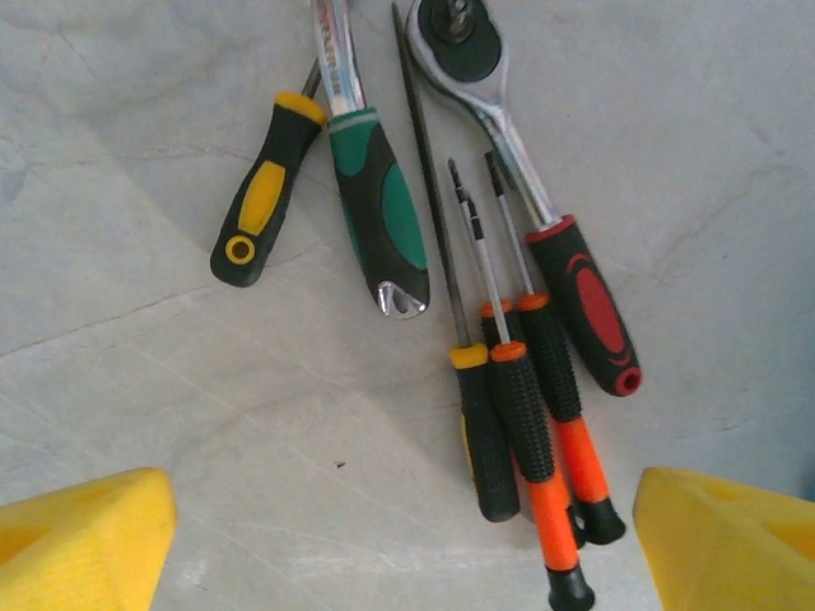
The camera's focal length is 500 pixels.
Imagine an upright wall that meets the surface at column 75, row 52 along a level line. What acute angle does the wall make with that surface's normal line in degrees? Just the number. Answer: 0
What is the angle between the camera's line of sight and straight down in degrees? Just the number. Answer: 11
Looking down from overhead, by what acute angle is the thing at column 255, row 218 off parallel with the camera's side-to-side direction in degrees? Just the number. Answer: 67
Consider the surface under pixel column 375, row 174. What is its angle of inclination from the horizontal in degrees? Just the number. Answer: 3
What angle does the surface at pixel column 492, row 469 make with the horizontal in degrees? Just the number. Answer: 18
